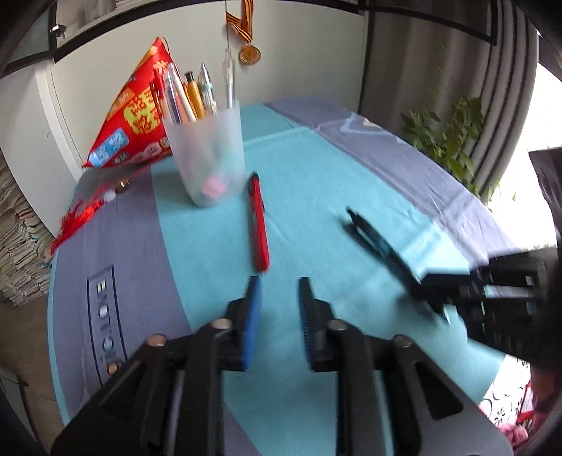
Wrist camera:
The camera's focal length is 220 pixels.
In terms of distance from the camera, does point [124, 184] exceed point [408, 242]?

Yep

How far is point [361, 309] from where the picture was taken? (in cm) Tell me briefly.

14 cm.

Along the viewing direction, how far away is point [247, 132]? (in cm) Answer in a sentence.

It's roughly 32 cm from the lens.

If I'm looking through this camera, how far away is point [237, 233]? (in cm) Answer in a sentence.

The camera is 19 cm from point [237, 233].

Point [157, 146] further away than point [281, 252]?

Yep

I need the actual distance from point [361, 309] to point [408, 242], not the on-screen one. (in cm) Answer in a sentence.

It comes to 9 cm.

